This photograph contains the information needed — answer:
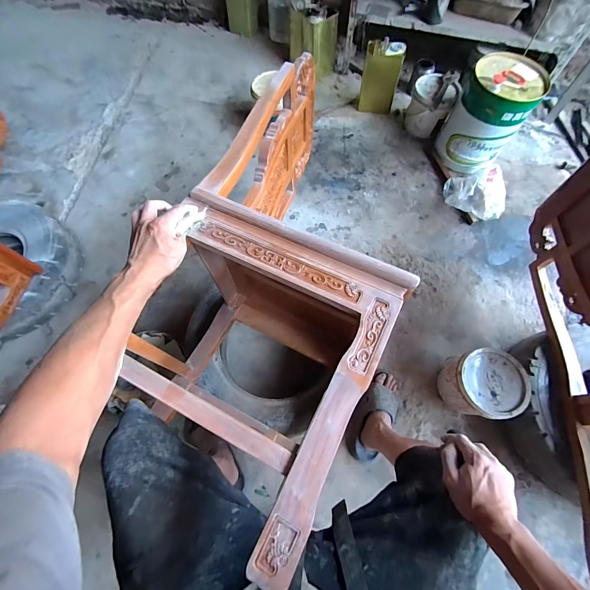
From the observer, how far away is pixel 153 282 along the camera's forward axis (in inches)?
16.13

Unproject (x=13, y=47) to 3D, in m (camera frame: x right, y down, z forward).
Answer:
(-1.520, -1.336, 1.608)

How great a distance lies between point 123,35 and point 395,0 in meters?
1.46

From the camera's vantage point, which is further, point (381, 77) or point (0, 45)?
point (0, 45)

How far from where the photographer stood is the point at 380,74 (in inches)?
50.27

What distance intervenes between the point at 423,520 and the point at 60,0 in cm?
300.6

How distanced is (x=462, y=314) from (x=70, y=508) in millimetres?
1151

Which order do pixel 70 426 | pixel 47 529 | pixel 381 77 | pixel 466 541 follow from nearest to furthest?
1. pixel 47 529
2. pixel 70 426
3. pixel 466 541
4. pixel 381 77

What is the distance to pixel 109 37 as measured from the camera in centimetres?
164.4

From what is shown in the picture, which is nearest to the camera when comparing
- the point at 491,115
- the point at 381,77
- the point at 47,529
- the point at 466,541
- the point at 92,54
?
the point at 47,529

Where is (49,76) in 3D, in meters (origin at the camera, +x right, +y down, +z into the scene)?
(-1.250, -1.113, 1.515)

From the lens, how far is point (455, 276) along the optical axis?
113.1 centimetres

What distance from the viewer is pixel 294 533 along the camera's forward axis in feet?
1.09

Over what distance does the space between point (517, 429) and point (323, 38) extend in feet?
5.69

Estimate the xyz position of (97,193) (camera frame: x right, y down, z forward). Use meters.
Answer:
(-0.839, -0.429, 1.261)

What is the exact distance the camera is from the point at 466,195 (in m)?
1.13

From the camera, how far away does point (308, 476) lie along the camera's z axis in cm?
35.9

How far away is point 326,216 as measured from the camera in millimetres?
1228

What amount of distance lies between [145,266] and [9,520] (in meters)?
0.28

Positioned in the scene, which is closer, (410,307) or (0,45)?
(410,307)

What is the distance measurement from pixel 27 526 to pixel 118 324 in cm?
19.9

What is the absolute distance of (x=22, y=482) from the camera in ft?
0.74

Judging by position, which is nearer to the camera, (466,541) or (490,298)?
(466,541)
